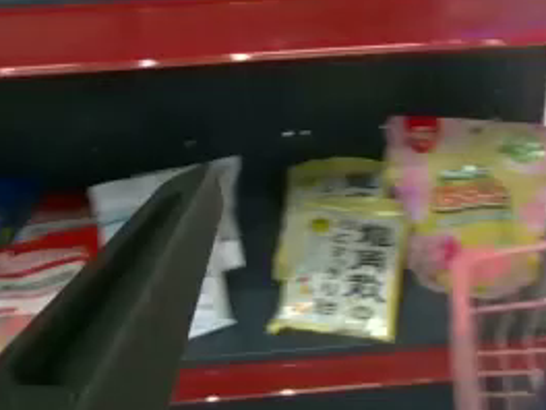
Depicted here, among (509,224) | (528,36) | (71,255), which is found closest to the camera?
(528,36)

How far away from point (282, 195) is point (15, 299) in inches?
12.09

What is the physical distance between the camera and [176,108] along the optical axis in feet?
2.797

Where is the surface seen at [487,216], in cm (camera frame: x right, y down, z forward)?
(21.0, 1.2, 63.4)

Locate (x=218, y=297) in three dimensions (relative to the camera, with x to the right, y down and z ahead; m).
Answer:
(-0.053, 0.099, 0.754)

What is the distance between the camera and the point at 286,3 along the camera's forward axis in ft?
1.327

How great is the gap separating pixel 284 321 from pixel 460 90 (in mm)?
341

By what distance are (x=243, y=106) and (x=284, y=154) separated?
84 millimetres

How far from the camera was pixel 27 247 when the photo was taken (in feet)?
2.733

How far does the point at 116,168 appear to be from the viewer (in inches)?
36.49

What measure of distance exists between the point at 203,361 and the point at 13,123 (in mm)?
387

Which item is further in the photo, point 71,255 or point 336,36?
point 71,255

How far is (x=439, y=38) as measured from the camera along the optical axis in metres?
0.398

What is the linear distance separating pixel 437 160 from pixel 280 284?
235 mm

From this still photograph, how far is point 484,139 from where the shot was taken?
0.612 meters

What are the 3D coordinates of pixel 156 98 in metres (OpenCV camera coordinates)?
(-0.129, -0.124, 0.845)

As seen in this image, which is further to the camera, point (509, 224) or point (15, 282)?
point (15, 282)

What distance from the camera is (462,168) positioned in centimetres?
62.5

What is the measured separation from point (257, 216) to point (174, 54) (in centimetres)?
42.7

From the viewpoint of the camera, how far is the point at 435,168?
2.085 ft

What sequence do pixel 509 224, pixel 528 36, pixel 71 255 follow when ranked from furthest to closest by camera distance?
pixel 71 255 → pixel 509 224 → pixel 528 36

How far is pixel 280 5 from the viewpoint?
406 mm

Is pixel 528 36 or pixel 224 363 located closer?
pixel 528 36
